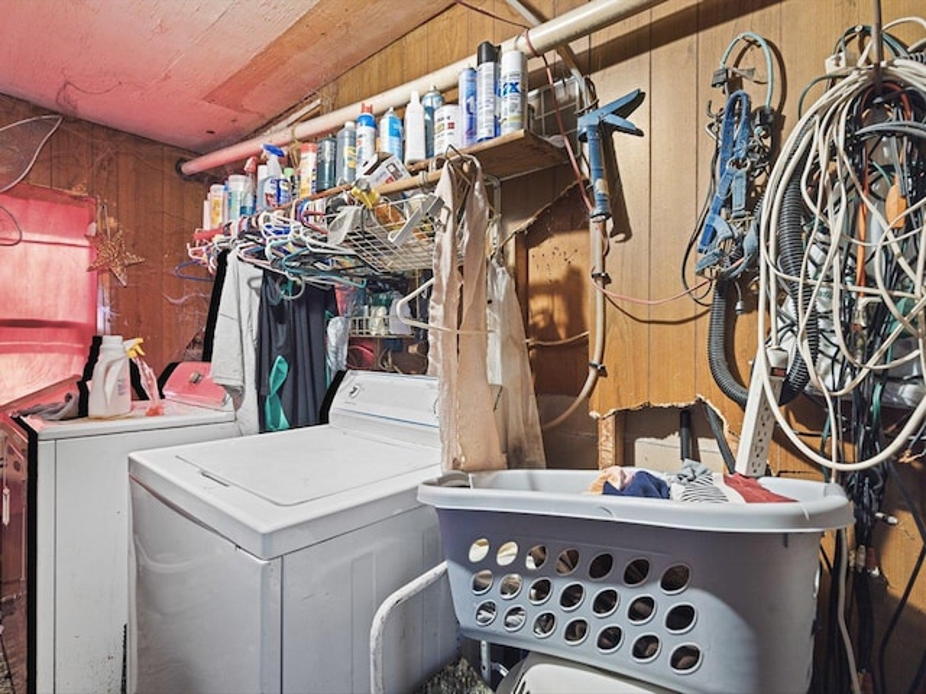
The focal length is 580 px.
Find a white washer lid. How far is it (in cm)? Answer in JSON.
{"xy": [288, 483], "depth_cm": 128.0}
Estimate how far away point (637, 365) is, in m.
1.514
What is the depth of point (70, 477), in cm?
171.5
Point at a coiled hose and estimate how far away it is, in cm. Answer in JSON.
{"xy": [792, 269], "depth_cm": 112.8}
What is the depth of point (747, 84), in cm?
134.6
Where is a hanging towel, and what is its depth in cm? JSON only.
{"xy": [463, 324], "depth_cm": 137.1}
